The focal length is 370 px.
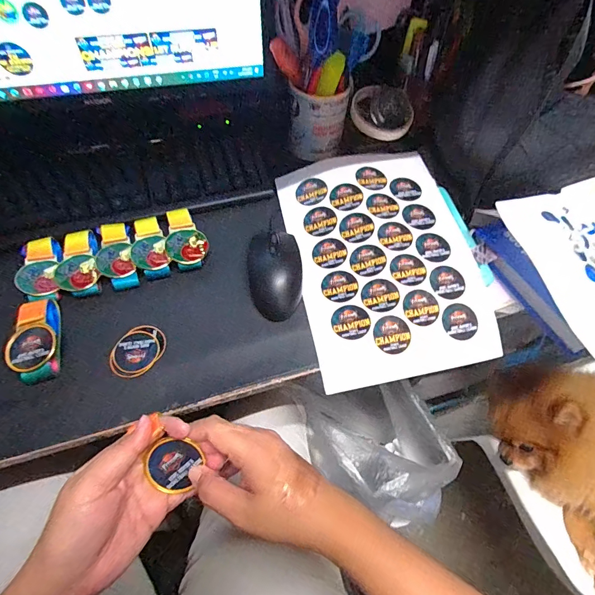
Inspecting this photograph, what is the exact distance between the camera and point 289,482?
0.267m

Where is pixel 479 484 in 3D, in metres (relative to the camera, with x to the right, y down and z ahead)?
(0.436, 0.447, 0.883)

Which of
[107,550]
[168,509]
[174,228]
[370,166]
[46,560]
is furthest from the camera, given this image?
[370,166]

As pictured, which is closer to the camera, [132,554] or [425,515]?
[132,554]

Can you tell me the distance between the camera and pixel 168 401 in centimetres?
35.6

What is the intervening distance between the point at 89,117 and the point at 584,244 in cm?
62.0

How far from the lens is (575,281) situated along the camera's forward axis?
405 millimetres

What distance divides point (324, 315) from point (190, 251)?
0.564ft

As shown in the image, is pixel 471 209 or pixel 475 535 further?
pixel 475 535

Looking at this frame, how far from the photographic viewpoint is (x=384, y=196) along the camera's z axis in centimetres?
47.4

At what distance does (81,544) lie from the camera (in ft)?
0.798

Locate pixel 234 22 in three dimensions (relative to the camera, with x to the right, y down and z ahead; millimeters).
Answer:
(-73, -319, 427)

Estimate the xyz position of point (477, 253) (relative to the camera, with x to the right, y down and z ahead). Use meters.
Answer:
(0.217, -0.054, 0.445)

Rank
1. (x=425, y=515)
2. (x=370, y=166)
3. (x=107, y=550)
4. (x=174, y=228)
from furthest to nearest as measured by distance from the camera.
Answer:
(x=425, y=515)
(x=370, y=166)
(x=174, y=228)
(x=107, y=550)

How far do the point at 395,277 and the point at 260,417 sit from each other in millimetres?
254

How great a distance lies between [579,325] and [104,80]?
59.3cm

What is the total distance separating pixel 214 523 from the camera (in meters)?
0.461

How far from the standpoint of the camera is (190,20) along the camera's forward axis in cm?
41.7

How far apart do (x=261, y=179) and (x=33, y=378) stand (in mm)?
346

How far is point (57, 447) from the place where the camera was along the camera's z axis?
342 millimetres

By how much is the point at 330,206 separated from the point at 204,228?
16.0 cm

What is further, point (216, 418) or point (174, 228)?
point (174, 228)

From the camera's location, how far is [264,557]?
17.83 inches
